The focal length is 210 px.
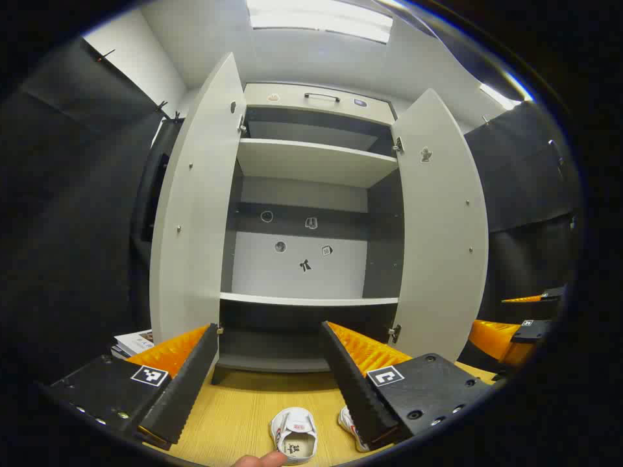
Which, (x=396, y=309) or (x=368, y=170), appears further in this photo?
(x=368, y=170)

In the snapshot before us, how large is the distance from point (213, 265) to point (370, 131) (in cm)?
70.7

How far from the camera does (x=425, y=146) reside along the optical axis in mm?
429

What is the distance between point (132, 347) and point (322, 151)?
0.82 meters

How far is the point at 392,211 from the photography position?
24.48 inches

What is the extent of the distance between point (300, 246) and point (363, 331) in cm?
41.6

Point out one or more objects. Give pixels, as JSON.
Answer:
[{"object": "wooden floor", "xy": [244, 415]}]

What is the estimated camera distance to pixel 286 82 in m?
0.55

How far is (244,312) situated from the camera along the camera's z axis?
62.6cm

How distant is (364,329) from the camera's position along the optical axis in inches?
24.90

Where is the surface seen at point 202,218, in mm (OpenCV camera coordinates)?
(-179, -28, 309)

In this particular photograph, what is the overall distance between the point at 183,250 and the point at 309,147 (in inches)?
18.28

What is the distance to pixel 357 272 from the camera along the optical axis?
2.529ft

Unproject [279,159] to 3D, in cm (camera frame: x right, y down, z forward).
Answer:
(-9.5, -26.8, 62.0)

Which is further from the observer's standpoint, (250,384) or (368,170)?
(368,170)

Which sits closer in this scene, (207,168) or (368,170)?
(207,168)

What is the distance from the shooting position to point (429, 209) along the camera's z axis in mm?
435

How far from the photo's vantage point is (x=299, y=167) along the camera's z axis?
677 mm
